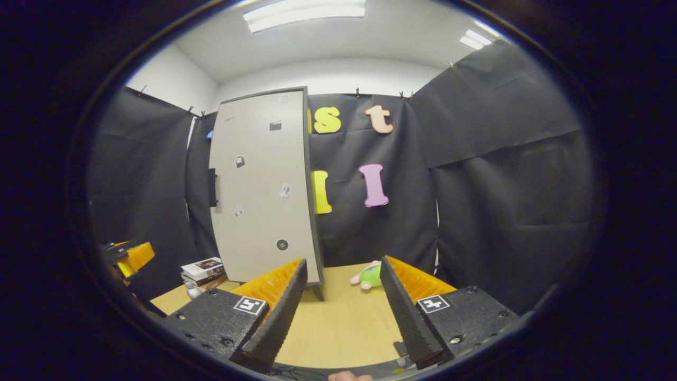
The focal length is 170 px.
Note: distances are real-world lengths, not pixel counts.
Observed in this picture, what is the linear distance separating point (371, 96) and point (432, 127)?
584 mm

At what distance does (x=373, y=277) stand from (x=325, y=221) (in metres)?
0.523

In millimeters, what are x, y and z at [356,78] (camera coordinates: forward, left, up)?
(1208, -153, 1216)

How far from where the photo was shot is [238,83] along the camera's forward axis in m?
1.269

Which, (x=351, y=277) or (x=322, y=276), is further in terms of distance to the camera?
(x=351, y=277)

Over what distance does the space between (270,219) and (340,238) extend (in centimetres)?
64.1

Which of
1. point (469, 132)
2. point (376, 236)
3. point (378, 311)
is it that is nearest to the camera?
point (378, 311)

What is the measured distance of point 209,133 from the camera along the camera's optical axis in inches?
38.41

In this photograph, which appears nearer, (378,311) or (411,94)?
(378,311)

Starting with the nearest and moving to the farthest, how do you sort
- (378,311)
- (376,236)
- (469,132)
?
(378,311), (469,132), (376,236)

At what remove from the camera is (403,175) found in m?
1.094

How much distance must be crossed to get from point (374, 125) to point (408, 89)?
0.635 meters

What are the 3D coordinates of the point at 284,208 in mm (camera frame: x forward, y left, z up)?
(525, 177, -52)

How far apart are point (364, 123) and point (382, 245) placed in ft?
3.248

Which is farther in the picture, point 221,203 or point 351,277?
point 351,277

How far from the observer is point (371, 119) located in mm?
1121

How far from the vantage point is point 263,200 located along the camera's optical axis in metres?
0.518

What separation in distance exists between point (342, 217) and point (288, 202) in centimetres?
59.1

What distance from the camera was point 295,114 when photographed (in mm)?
535

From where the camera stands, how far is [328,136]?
1.129 meters

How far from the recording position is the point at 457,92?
65.4cm

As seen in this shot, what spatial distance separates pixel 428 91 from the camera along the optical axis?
0.885 metres

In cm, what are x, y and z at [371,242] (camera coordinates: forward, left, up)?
(107.8, -21.4, -36.1)
